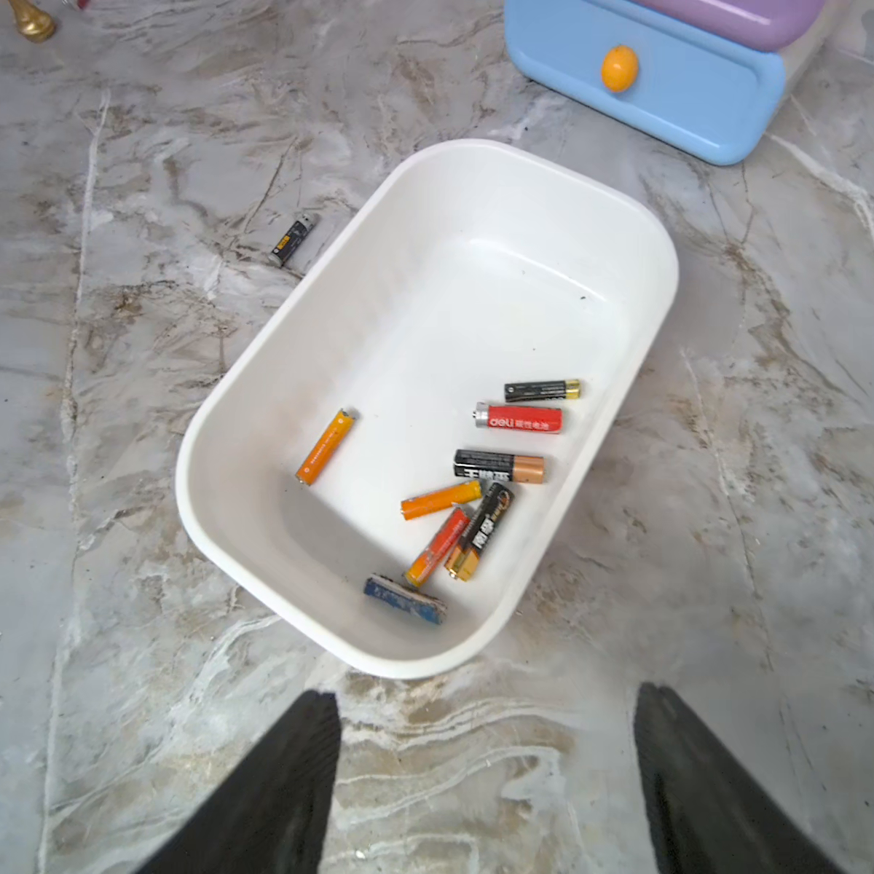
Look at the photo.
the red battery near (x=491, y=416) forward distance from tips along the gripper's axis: 19 centimeters.
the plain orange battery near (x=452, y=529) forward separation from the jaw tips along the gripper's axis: 14 centimeters.
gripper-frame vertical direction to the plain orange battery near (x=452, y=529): Down.
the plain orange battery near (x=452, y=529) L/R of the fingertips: Left.
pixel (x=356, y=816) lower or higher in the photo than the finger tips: Lower.
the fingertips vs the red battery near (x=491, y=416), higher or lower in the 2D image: Lower.
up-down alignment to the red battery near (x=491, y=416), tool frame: 3 centimeters down.
